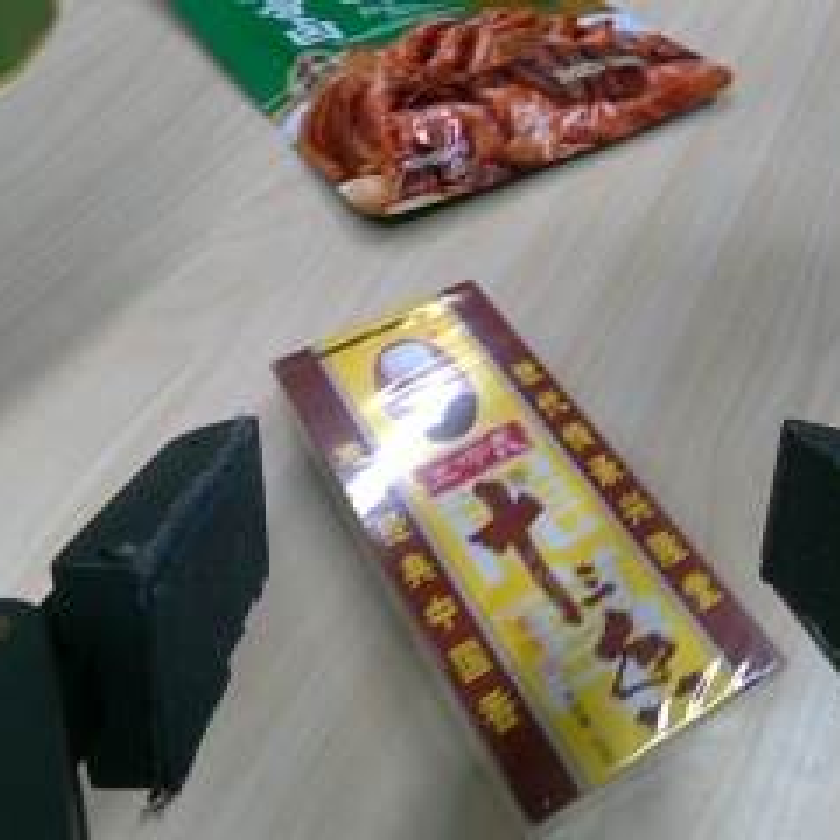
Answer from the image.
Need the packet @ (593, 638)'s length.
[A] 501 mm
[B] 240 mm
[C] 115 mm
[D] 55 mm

[C]

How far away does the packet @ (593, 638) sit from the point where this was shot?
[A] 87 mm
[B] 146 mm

[B]

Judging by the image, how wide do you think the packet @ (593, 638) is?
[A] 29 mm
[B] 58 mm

[B]

